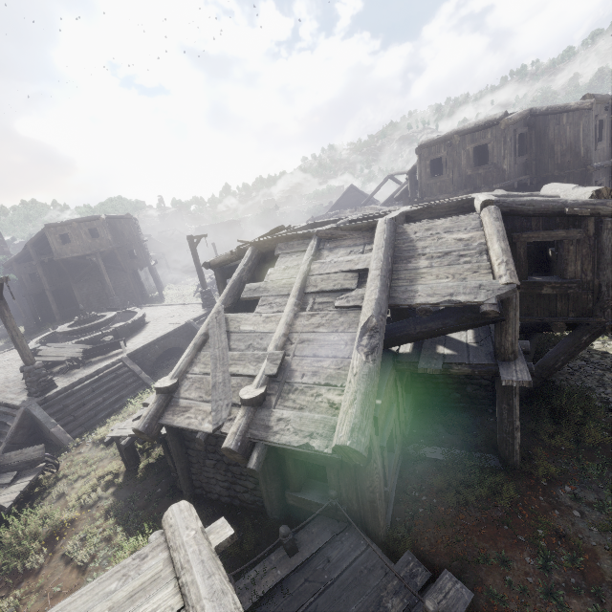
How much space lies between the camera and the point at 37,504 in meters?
8.72

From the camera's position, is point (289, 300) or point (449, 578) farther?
point (289, 300)

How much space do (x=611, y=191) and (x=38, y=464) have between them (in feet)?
54.1

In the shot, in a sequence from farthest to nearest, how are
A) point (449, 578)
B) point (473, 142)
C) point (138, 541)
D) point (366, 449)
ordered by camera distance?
point (473, 142), point (138, 541), point (449, 578), point (366, 449)

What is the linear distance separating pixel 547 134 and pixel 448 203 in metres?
9.54

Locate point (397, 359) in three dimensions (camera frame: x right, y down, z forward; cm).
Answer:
(217, 126, 727)

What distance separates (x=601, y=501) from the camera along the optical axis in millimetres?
6020

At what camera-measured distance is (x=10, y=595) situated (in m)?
6.43

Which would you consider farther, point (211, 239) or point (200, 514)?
point (211, 239)

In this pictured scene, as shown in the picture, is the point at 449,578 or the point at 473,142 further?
the point at 473,142

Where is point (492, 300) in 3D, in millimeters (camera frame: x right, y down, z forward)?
(3501, -98, 5730)

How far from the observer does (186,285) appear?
147 ft

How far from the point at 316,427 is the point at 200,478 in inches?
171

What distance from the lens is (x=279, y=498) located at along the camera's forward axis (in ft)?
21.7

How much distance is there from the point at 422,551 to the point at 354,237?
7.23 m

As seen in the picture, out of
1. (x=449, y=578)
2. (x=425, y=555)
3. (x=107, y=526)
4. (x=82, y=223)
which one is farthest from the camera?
(x=82, y=223)

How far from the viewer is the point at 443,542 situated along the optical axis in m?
5.90

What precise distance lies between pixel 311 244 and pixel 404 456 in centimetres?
631

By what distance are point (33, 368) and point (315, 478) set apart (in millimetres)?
11773

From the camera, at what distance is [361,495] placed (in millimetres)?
5770

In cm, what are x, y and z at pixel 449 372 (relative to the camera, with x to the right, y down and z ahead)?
(319, 147, 678)

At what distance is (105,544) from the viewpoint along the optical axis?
713 cm

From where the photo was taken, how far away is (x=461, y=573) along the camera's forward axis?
17.6 feet
